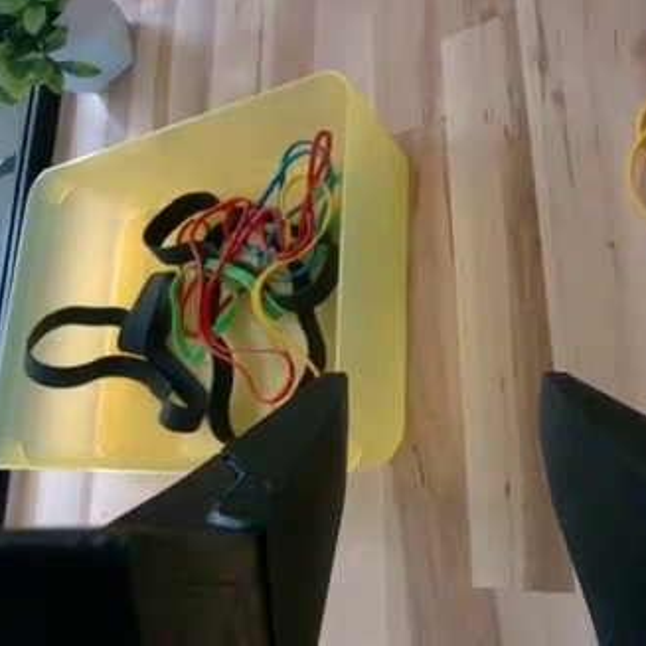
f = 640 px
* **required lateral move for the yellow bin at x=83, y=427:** left
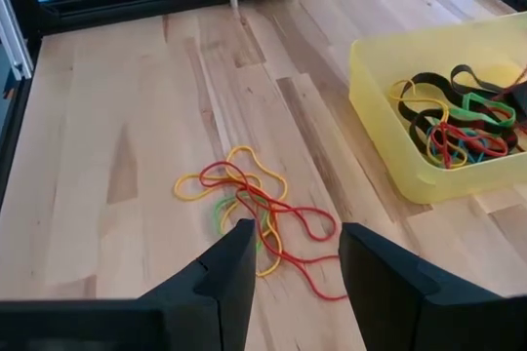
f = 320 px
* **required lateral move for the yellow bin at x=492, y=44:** right
